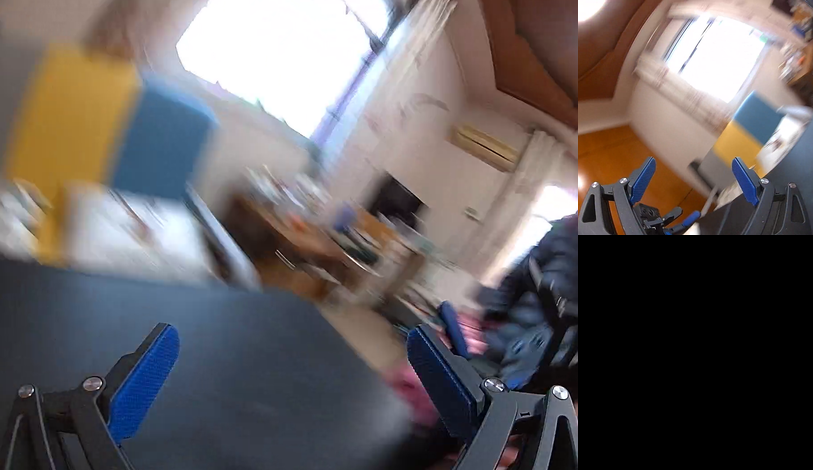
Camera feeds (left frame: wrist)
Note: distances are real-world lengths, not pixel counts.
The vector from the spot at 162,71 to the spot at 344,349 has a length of 46.3 inches.
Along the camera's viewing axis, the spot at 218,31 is 38.0 inches out.
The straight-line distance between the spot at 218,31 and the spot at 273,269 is 47.0 inches.
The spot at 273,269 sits 54.6 inches from the camera.
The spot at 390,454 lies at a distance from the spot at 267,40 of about 64.0 inches.
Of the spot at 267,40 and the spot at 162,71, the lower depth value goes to the spot at 162,71.
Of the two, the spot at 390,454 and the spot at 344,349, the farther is the spot at 344,349.
